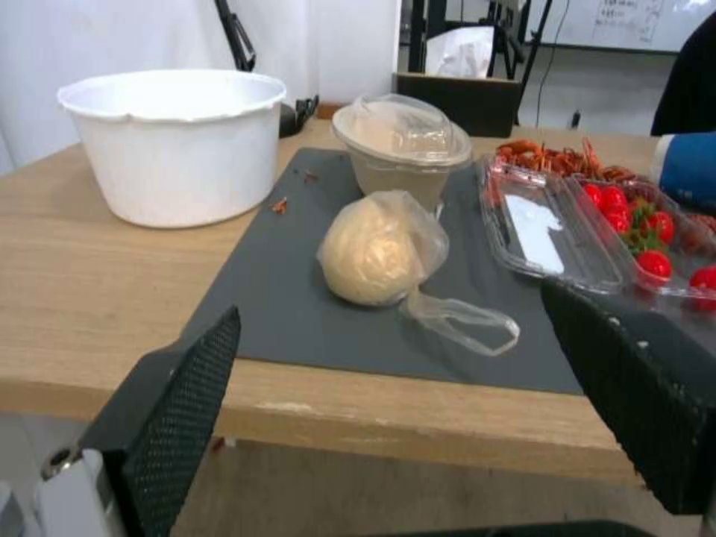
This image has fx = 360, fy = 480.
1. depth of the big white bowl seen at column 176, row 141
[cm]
32.7
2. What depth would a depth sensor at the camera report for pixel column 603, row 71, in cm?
251.2
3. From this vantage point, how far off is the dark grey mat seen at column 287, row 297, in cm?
29.7
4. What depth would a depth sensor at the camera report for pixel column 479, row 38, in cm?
67.4
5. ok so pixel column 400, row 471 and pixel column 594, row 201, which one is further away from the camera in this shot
pixel column 400, row 471
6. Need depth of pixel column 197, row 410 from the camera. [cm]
9.0
